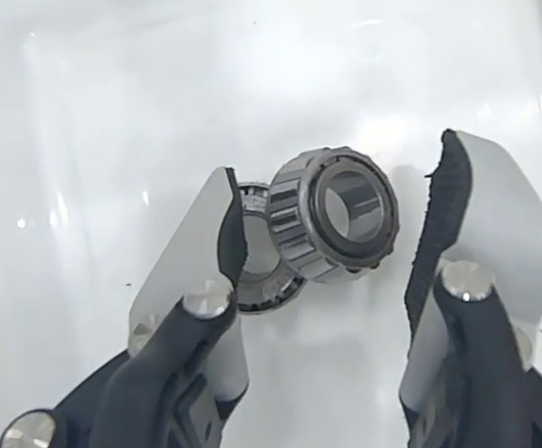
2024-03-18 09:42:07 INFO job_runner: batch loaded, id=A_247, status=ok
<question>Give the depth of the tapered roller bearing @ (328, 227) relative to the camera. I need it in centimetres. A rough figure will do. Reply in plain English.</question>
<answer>It's roughly 13cm from the lens.</answer>
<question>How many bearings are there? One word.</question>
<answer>Two</answer>
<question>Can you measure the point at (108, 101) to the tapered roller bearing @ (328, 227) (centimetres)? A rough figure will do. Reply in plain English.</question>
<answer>Best guess: 9cm.</answer>
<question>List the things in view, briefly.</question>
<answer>Roller bearings, gripper fingers, white surface</answer>
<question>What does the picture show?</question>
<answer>Two metal roller bearings, one leaning on the other, sit on a shiny white surface between the open fingers of a gripper.</answer>
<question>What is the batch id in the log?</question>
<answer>A_247</answer>
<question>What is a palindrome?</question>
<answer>A palindrome is a word or phrase that reads the same forwards and backwards.</answer>
